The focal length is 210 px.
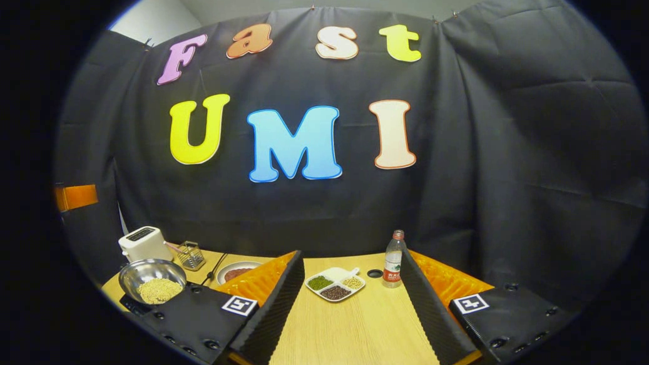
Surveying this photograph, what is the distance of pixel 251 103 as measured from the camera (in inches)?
28.33

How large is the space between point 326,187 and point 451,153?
1.778 feet

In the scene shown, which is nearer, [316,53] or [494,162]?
[494,162]

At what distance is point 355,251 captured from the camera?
0.792m

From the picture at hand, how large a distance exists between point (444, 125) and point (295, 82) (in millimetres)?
663

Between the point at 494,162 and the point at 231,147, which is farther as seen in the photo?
the point at 231,147

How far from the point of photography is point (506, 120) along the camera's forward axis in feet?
1.561

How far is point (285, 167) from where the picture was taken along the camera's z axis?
2.456 ft

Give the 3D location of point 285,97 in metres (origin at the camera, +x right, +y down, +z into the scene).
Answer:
(-0.164, -0.375, 0.726)

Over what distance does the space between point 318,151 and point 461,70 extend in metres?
0.803

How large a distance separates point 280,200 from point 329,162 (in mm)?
252

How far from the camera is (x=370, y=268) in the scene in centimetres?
65.7

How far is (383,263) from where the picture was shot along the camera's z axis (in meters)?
0.681

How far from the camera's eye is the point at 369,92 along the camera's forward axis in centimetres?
73.4

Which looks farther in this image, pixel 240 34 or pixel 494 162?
pixel 240 34

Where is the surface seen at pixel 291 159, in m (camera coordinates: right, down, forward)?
(-0.126, -0.094, 0.746)

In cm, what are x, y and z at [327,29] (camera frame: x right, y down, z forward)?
(-2.3, -83.5, 70.6)

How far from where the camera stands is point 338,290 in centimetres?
52.9

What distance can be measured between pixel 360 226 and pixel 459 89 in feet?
2.718

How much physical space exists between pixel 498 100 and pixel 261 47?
3.467ft

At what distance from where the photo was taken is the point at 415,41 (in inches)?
27.99
